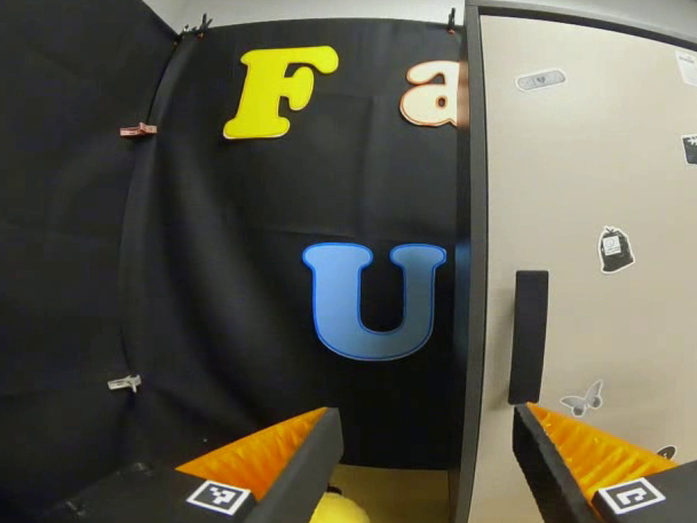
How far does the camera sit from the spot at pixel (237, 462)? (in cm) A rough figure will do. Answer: 10 cm
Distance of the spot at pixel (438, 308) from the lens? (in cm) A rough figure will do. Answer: 78 cm
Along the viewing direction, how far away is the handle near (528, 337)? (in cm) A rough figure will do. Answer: 30 cm
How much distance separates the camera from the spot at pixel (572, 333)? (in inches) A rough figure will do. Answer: 12 in
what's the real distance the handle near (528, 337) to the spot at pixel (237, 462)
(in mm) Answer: 286 mm
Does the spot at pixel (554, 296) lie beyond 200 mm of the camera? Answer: yes
